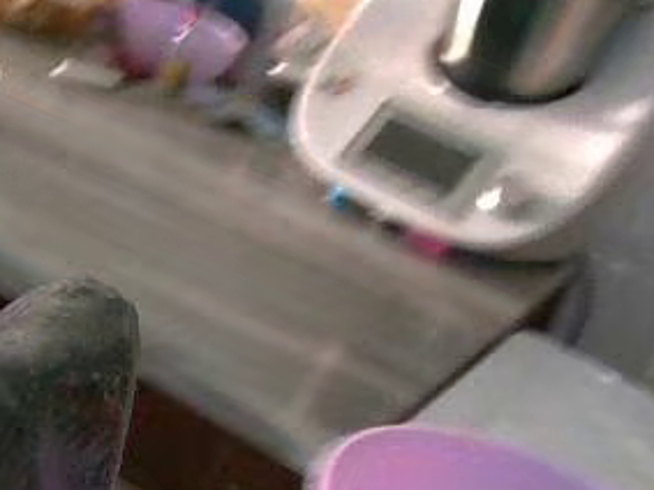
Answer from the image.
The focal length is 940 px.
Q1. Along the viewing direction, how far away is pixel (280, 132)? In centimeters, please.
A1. 96.7cm

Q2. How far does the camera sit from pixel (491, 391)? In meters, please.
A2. 0.546m

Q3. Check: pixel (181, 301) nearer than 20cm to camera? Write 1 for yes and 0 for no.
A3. 0

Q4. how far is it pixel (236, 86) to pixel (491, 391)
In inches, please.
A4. 23.3in

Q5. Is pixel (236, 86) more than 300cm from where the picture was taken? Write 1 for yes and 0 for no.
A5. 0

